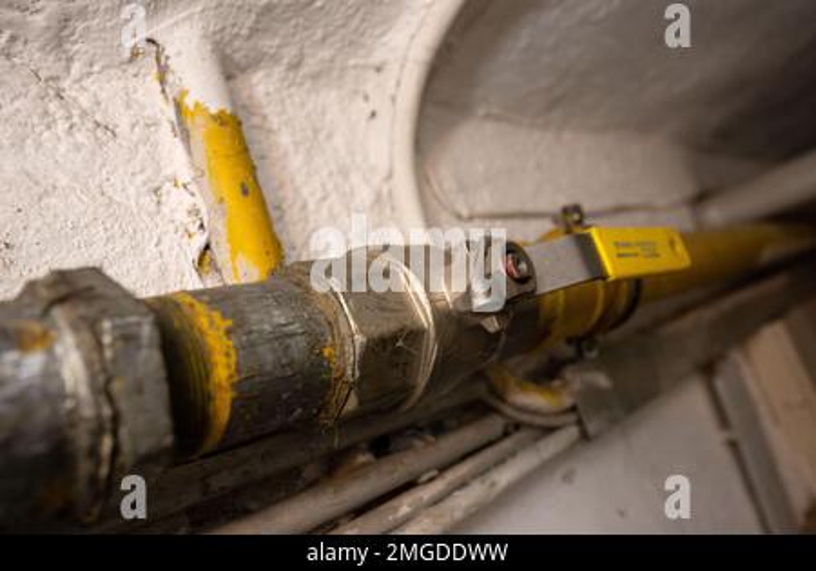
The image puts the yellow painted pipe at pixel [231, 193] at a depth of 42.1 centimeters.
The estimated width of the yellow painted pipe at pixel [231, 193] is 3.2 centimeters.
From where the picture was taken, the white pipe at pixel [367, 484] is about 41.5 centimeters away.
